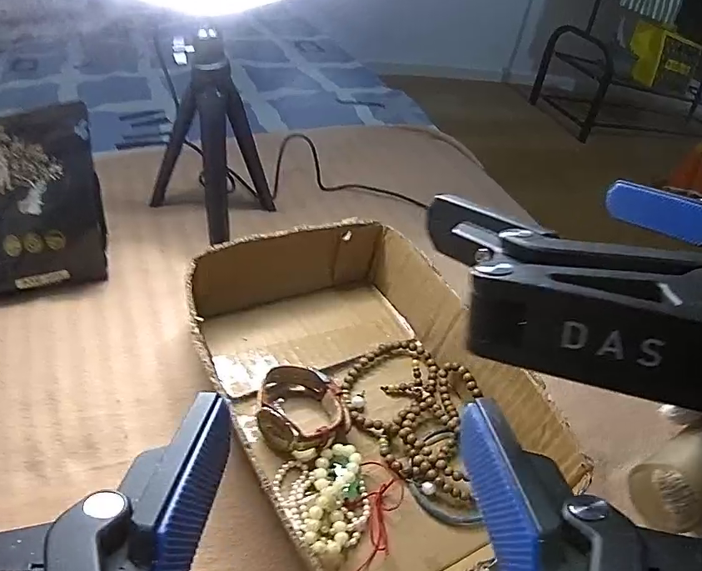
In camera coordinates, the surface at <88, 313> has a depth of 36.9 cm.
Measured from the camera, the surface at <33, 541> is 7.0 cm away.
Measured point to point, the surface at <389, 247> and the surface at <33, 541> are 36.3 cm apart.
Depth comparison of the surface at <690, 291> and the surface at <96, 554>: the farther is the surface at <690, 291>.
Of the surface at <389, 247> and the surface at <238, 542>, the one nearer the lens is the surface at <238, 542>.
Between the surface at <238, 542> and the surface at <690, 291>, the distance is 26.4 cm.
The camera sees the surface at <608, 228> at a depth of 130.4 cm.
